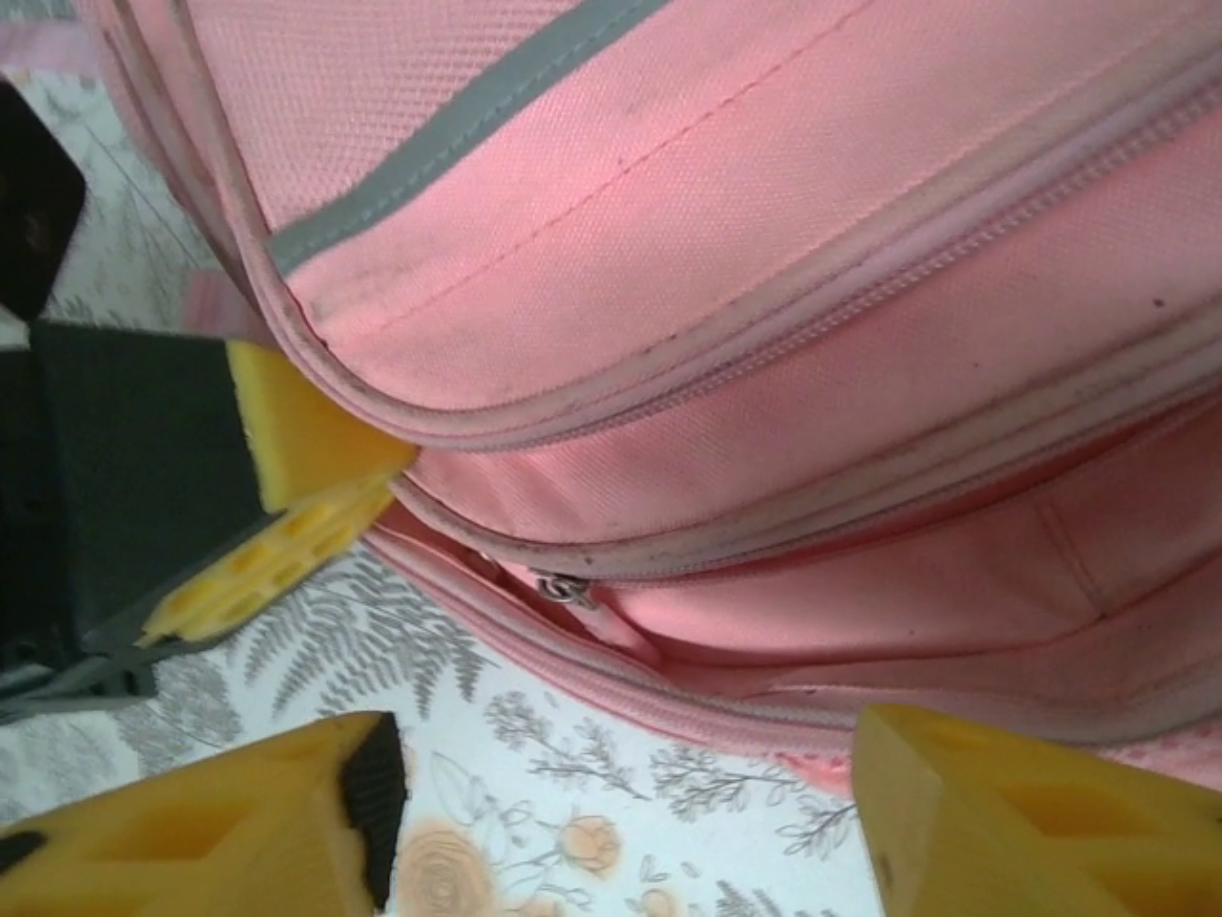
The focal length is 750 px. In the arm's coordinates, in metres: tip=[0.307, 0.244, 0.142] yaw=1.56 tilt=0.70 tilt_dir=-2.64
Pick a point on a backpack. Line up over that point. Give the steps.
Backpack: pixel (787, 325)
Spot straight below the gripper: (750, 672)
Gap right in the image: about 0.021 m
Gap up in the image: about 0.054 m
Image right, in the arm's axes = (cos(yaw), sin(yaw)) = (cos(1.56), sin(1.56)) = (0.011, 1.000)
Image up, in the arm's axes = (-sin(yaw), cos(yaw)) = (-1.000, 0.011)
Move = gap right * image right + gap up * image up = 0.021 * (0.011, 1.000) + 0.054 * (-1.000, 0.011) = (-0.054, 0.022) m
Target = tip + move = (0.307, 0.244) + (-0.054, 0.022) = (0.253, 0.266) m
Distance to move = sqrt((-0.054)^2 + 0.022^2) = 0.058 m
Already lined up (within 0.02 m)? 0.058 >= 0.02, so no
